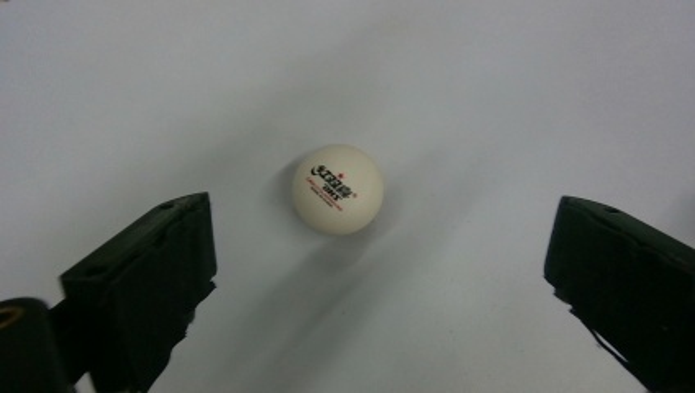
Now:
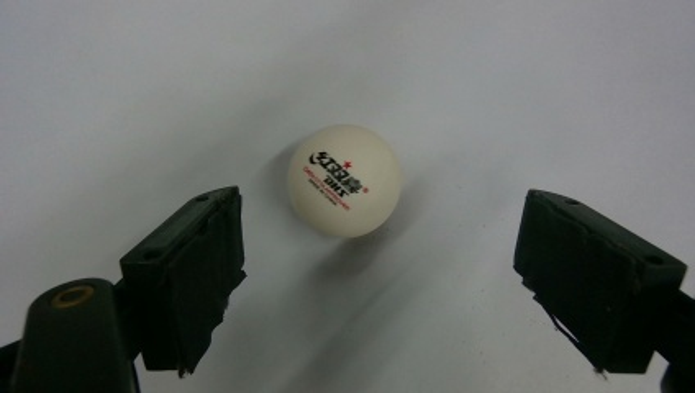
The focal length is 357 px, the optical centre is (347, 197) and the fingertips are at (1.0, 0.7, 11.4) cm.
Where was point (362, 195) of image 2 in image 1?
[353, 199]
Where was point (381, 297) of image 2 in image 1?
[364, 288]
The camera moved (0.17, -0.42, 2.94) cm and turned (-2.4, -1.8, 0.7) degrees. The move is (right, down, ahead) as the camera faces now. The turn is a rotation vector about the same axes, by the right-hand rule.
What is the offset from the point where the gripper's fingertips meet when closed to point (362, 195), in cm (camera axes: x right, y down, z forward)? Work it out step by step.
In image 1: (353, 199)
Lens distortion: small
Without the rotation = (353, 199) rotated by (2.4, 1.8, -0.7) degrees = (364, 184)
Disparity in y = 184 − 195 = -11 px
Pixels from centre = 184 − 197 = -13 px
Depth = (focal length × move down − pixels from centre × move ahead) ÷ disparity = (357 × (-0.42) − (-13) × 2.94) ÷ (-11) = (-149.94 − (-38.22)) ÷ (-11) = -111.72 ÷ (-11) = 10.2 cm
Right of the camera = (x − centre x) × depth ÷ focal length = (362 − 347) × 10.2 ÷ 357 = 0.4 cm
Down from the camera = (y − centre y) × depth ÷ focal length = (195 − 197) × 10.2 ÷ 357 = -0.1 cm
Offset = (right, down, depth) − fingertips = (0.4, -0.1, 10.2) − (1.0, 0.7, 11.4) = (-0.6, -0.8, -1.2) cm
Would closing now pinch that exact spot? maybe
